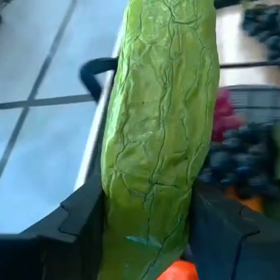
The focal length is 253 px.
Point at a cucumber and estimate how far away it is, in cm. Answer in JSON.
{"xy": [161, 133], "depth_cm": 8.2}
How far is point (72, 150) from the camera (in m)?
1.642
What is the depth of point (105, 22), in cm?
227.5
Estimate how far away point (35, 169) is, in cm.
167.9
